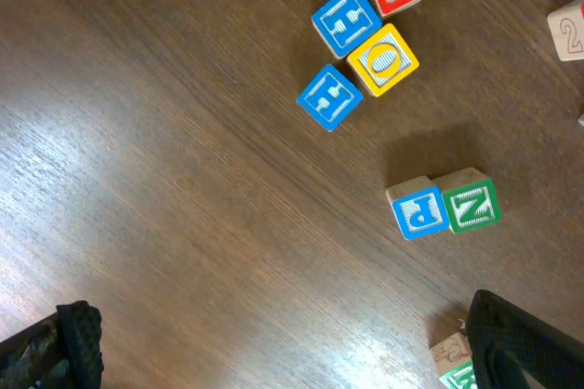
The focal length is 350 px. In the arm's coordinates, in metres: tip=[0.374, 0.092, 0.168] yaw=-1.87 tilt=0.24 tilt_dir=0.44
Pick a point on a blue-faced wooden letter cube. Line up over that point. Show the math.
Blue-faced wooden letter cube: at (329, 98)
Spot straight below the gripper: (310, 175)
Offset right in the picture ≈ 0.012 m
Offset up in the picture ≈ 0.056 m
Picture right, in the arm's axes = (cos(yaw), sin(yaw)) = (cos(-1.87), sin(-1.87)) = (-0.295, -0.956)
Picture up, in the arm's axes = (-sin(yaw), cos(yaw)) = (0.956, -0.295)
Move = offset right * picture right + offset up * picture up = 0.012 * (-0.295, -0.956) + 0.056 * (0.956, -0.295) = (0.050, -0.028) m
Goal = tip + move = (0.374, 0.092) + (0.050, -0.028) = (0.424, 0.064) m
Length of the move = sqrt(0.050^2 + (-0.028)^2) = 0.057 m
Lined up to begin with (within 0.02 m)? 0.057 >= 0.02, so no
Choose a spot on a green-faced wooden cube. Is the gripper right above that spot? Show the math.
Green-faced wooden cube: at (465, 187)
Spot straight below the gripper: (310, 175)
Offset right in the picture ≈ 0.099 m
Offset up in the picture ≈ 0.004 m
Picture right, in the arm's axes = (cos(yaw), sin(yaw)) = (cos(-1.87), sin(-1.87)) = (-0.295, -0.956)
Picture up, in the arm's axes = (-sin(yaw), cos(yaw)) = (0.956, -0.295)
Move = offset right * picture right + offset up * picture up = 0.099 * (-0.295, -0.956) + 0.004 * (0.956, -0.295) = (-0.025, -0.096) m
Goal = tip + move = (0.374, 0.092) + (-0.025, -0.096) = (0.349, -0.004) m
Length of the move = sqrt((-0.025)^2 + (-0.096)^2) = 0.099 m
Lined up (within 0.02 m)? 0.099 >= 0.02, so no
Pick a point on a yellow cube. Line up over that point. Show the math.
Yellow cube: at (382, 59)
Spot straight below the gripper: (310, 175)
Offset right in the picture ≈ 0.042 m
Offset up in the picture ≈ 0.079 m
Picture right, in the arm's axes = (cos(yaw), sin(yaw)) = (cos(-1.87), sin(-1.87)) = (-0.295, -0.956)
Picture up, in the arm's axes = (-sin(yaw), cos(yaw)) = (0.956, -0.295)
Move = offset right * picture right + offset up * picture up = 0.042 * (-0.295, -0.956) + 0.079 * (0.956, -0.295) = (0.063, -0.063) m
Goal = tip + move = (0.374, 0.092) + (0.063, -0.063) = (0.437, 0.029) m
Length of the move = sqrt(0.063^2 + (-0.063)^2) = 0.089 m
Lined up to begin with (within 0.02 m)? 0.089 >= 0.02, so no
